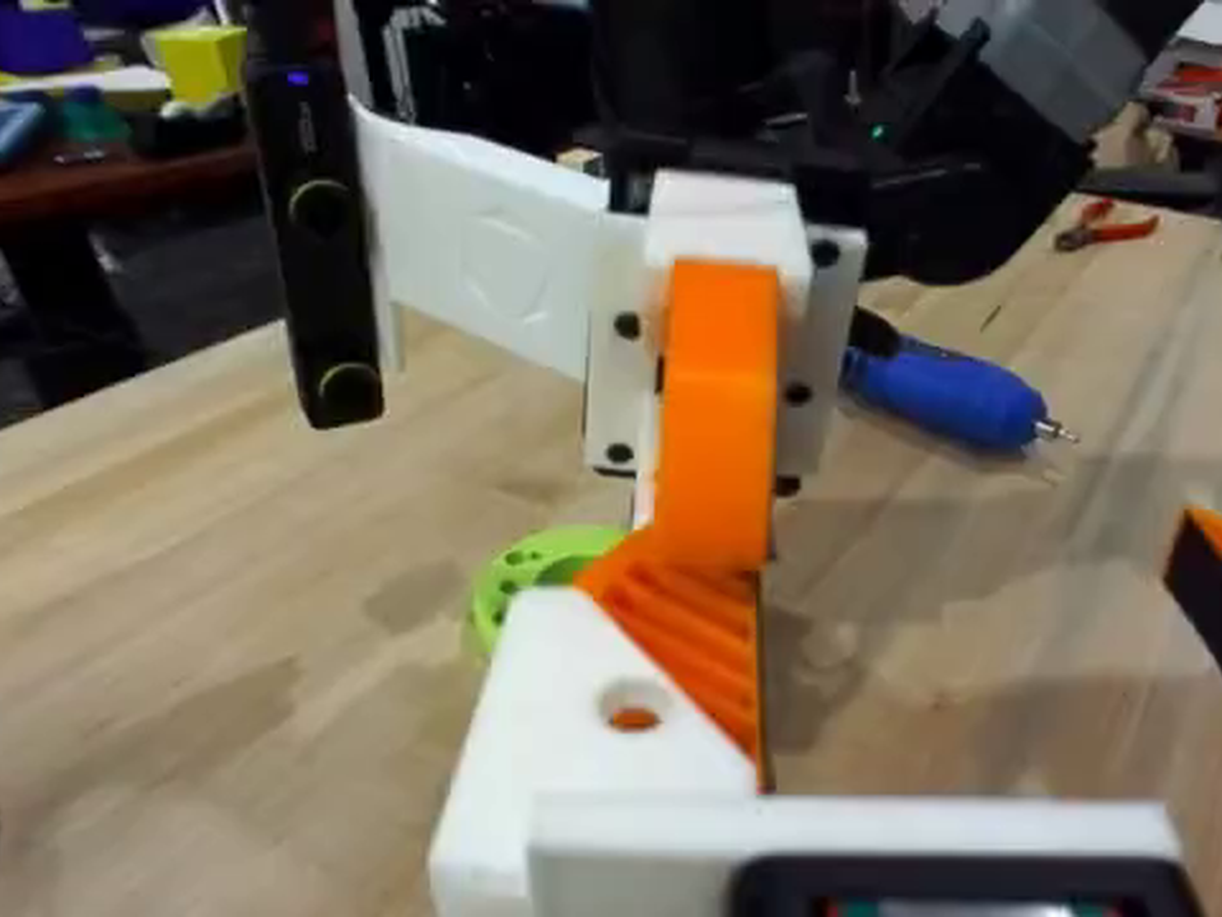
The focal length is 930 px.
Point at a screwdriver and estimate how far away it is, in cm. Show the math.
Position in the image: (935, 385)
Edges: (947, 440), (974, 360)
Apparent size = sqrt((974 - 947)^2 + (440 - 360)^2) = 84 px
True size ≈ 4.7 cm
Depth = focal length * true size / apparent size = 930 * 4.7 / 84 = 52.0 cm
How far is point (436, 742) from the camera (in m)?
0.351
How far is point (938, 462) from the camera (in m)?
0.522
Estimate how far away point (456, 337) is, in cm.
63.5
